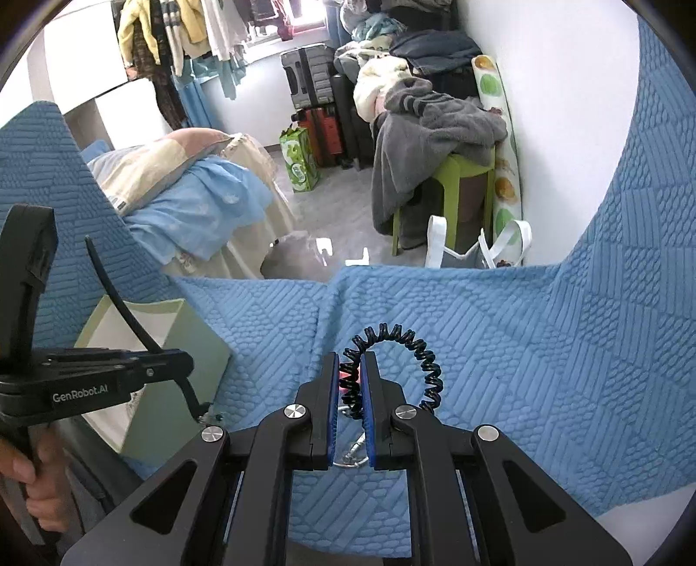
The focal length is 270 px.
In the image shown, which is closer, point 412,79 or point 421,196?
point 412,79

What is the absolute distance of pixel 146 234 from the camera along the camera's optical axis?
0.423 m

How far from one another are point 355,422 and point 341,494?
0.077 meters

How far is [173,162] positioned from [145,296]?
1.017 ft

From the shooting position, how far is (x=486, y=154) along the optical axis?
51.1cm

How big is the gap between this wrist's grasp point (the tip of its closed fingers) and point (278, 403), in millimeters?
180

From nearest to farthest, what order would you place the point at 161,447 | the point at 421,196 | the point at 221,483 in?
the point at 221,483 → the point at 161,447 → the point at 421,196

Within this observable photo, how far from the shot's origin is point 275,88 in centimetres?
164.3

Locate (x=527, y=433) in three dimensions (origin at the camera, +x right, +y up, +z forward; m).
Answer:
(0.191, -0.149, 0.201)

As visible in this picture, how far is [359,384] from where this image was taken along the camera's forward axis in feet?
0.378

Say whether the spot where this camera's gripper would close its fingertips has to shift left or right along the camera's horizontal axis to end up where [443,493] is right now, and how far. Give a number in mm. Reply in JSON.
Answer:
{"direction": "right", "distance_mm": 22}

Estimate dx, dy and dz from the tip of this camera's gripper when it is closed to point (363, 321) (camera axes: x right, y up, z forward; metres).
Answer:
(0.021, -0.001, 0.196)

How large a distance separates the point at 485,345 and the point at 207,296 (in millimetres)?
424

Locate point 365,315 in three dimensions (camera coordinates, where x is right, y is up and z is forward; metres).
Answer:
(0.025, -0.031, 0.330)

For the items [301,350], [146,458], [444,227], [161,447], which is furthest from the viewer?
[444,227]

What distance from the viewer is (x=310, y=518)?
0.182 meters

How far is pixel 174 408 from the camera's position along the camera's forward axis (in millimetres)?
218

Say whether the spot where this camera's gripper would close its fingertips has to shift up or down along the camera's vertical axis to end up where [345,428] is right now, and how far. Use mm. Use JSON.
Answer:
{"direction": "down", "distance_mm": 102}

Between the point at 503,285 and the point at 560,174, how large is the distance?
1.206ft

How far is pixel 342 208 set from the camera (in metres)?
1.272

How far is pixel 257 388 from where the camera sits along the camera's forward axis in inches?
11.28

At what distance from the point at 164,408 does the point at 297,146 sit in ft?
4.466

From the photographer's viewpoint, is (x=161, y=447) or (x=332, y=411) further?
(x=161, y=447)

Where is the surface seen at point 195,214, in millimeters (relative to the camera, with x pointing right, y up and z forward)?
(-347, 175, 532)

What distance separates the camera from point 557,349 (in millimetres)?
251

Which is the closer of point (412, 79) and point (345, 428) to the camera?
point (345, 428)

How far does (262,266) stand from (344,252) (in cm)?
34.6
